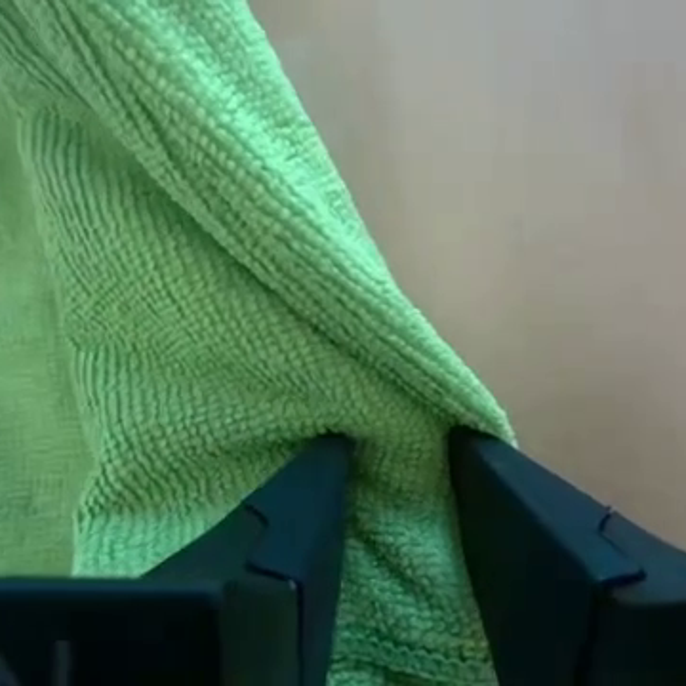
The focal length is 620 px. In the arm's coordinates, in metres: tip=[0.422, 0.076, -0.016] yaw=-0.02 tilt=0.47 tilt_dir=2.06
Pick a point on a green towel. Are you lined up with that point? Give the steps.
Green towel: pixel (397, 458)
Going straight down, the gripper lands at: (403, 456)
Gap right in the image ≈ 0.000 m
Gap up in the image ≈ 0.000 m
Image right, in the arm's axes = (cos(yaw), sin(yaw)) = (cos(-0.02), sin(-0.02)) = (1.000, -0.020)
Image up, in the arm's axes = (-sin(yaw), cos(yaw)) = (0.020, 1.000)
Move = gap right × image right + gap up × image up = 0.000 × (1.000, -0.020) + 0.000 × (0.020, 1.000) = (0.000, 0.000) m
New position = tip + move = (0.422, 0.076) + (0.000, 0.000) = (0.422, 0.076) m
Distance to move = √(0.000² + 0.000²) = 0.000 m
Lined up (within 0.02 m)? 0.000 < 0.02, so yes
